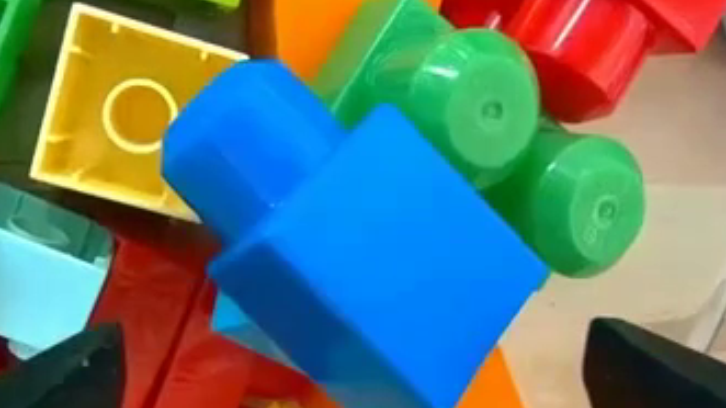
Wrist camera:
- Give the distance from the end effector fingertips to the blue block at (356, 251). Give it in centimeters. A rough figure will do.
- 2 cm
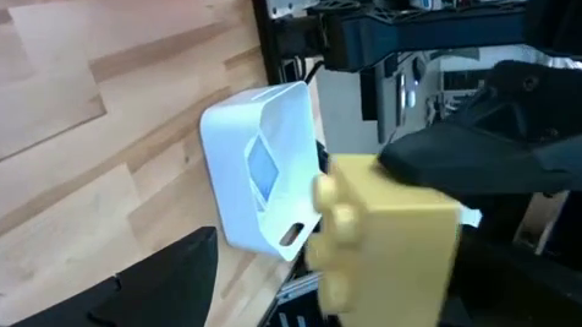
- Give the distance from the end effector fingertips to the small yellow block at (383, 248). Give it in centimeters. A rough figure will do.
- 3 cm
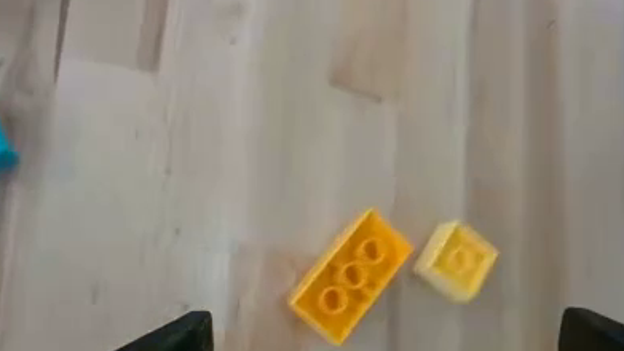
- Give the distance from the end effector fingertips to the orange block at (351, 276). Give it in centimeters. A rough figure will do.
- 15 cm
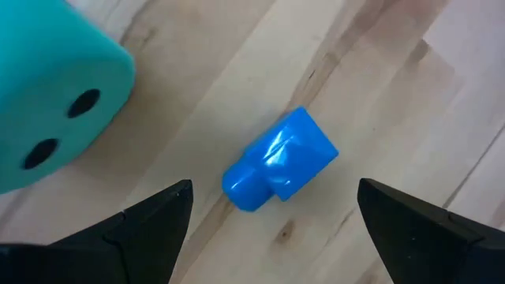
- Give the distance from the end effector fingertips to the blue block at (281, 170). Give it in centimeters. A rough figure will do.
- 2 cm
